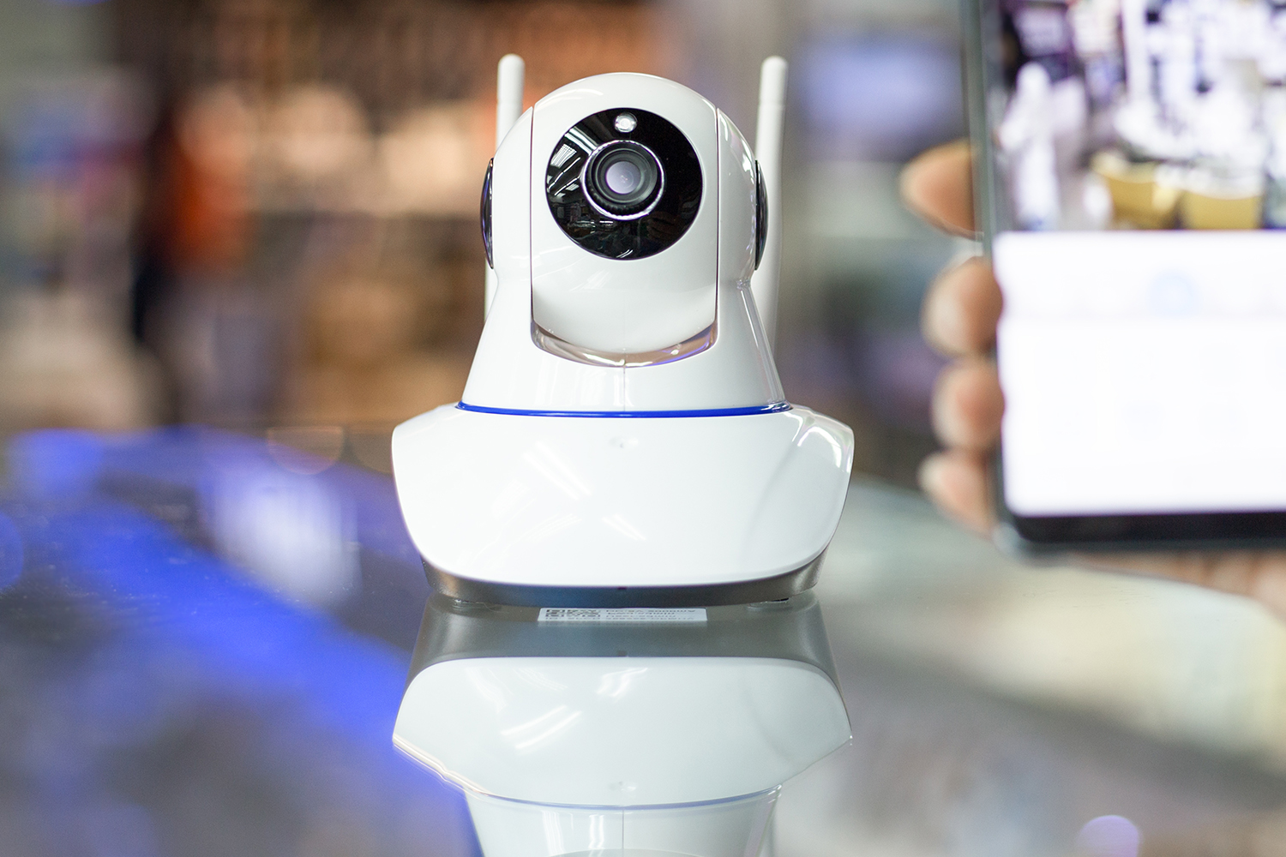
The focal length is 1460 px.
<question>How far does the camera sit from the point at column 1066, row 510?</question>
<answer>0.409 m</answer>
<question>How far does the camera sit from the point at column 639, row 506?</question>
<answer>0.307 m</answer>
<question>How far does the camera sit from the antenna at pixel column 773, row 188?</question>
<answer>0.383 m</answer>
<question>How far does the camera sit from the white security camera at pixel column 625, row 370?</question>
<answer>0.331 m</answer>
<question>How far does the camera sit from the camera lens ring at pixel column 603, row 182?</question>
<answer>0.332 m</answer>
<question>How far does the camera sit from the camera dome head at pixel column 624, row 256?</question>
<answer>0.334 m</answer>
